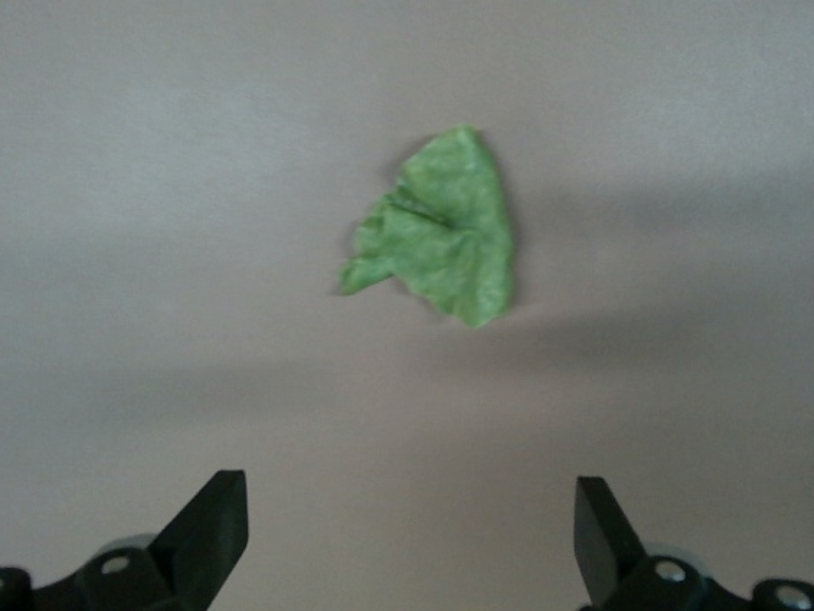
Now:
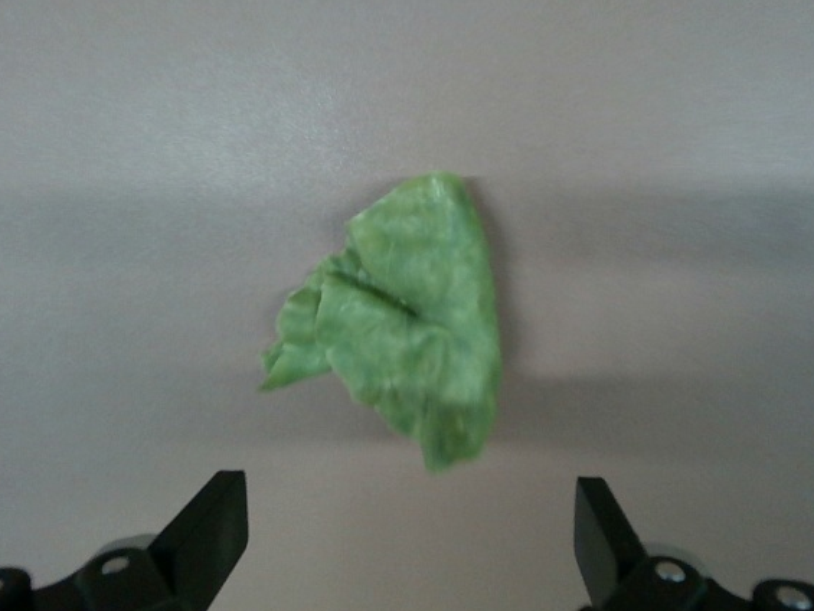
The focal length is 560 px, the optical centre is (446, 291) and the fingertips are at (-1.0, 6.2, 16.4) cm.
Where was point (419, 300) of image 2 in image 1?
[454, 214]
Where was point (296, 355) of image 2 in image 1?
[366, 266]
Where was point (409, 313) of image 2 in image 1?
[447, 226]
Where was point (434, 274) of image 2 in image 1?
[464, 194]
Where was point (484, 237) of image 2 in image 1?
[496, 169]
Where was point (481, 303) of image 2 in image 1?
[498, 210]
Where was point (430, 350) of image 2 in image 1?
[464, 247]
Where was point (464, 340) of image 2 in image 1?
[489, 235]
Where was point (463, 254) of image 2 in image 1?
[482, 178]
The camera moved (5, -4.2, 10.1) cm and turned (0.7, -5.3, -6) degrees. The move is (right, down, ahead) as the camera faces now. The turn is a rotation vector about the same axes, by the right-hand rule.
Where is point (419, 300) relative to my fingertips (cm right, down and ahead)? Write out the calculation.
Same point in image 1: (454, 214)
Lens distortion: small
Corrected for the turn = (454, 214) rotated by (-0.7, 5.3, 6) degrees = (514, 224)
Disparity in x = 514 - 419 = 95 px
Pixels from centre = 514 - 446 = 68 px
Depth = (focal length * move right - pixels from centre * move ahead) / disparity = (560 * 5 - 68 * 10.1) / 95 = (2800 - 686.8) / 95 = 2113.2 / 95 = 22.2 cm
Right of the camera = (x - centre x) * depth / focal length = (419 - 446) * 22.2 / 560 = -1.1 cm
Down from the camera = (y - centre y) * depth / focal length = (300 - 291) * 22.2 / 560 = 0.4 cm
Offset = (right, down, depth) - fingertips = (-1.1, 0.4, 22.2) - (-1.0, 6.2, 16.4) = (-0.1, -5.8, 5.8) cm
Between the fingers? no
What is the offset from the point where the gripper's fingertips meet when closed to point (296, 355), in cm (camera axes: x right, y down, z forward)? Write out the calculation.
Same point in image 1: (366, 266)
Lens distortion: small
Corrected for the turn = (366, 266) rotated by (-0.7, 5.3, 6) degrees = (421, 268)
Disparity in x = 421 - 296 = 125 px
Pixels from centre = 421 - 446 = -25 px
Depth = (focal length * move right - pixels from centre * move ahead) / disparity = (560 * 5 - (-25) * 10.1) / 125 = (2800 - (-252.5)) / 125 = 3052.5 / 125 = 24.4 cm
Right of the camera = (x - centre x) * depth / focal length = (296 - 446) * 24.4 / 560 = -6.5 cm
Down from the camera = (y - centre y) * depth / focal length = (355 - 291) * 24.4 / 560 = 2.8 cm
Offset = (right, down, depth) - fingertips = (-6.5, 2.8, 24.4) - (-1.0, 6.2, 16.4) = (-5.5, -3.4, 8.0) cm
Between the fingers? no
